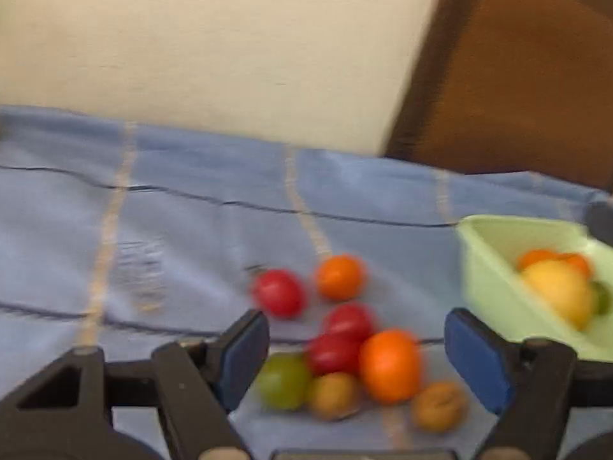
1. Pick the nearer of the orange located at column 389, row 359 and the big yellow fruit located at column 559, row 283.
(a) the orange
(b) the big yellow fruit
(a) the orange
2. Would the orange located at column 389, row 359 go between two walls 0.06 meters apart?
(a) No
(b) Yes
(b) Yes
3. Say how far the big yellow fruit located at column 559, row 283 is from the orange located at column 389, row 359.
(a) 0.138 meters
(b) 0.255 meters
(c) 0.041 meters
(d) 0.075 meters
(a) 0.138 meters
